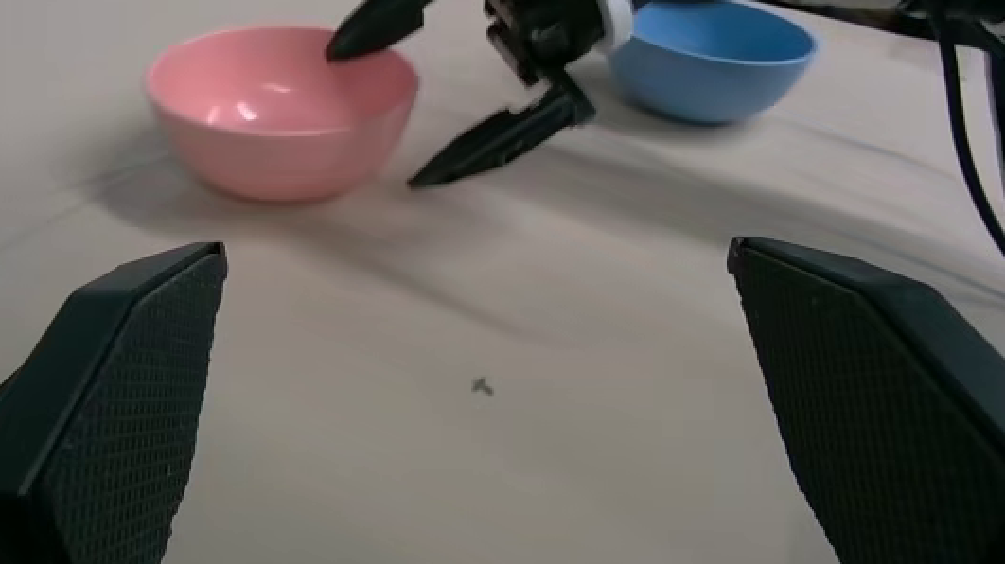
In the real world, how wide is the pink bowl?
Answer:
11.3 cm.
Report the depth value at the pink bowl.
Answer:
40.3 cm.
